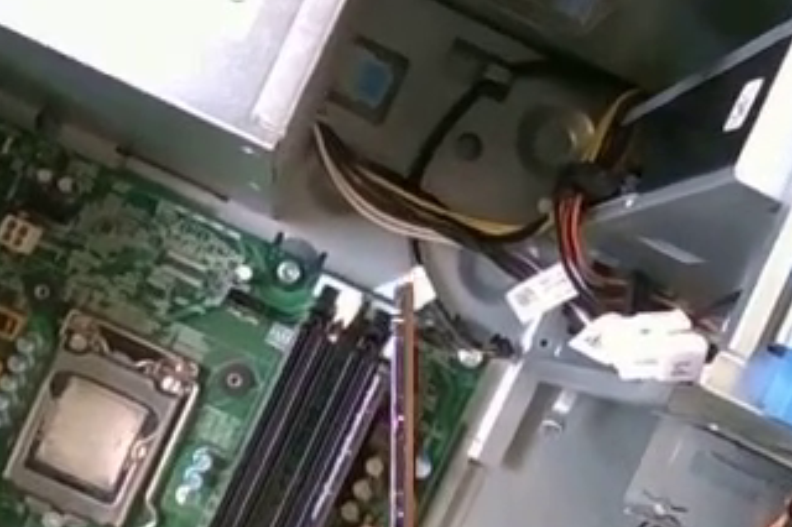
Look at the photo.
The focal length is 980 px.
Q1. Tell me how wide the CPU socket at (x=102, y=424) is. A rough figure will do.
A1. 0.05 meters

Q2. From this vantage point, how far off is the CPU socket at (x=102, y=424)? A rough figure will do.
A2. 0.35 meters

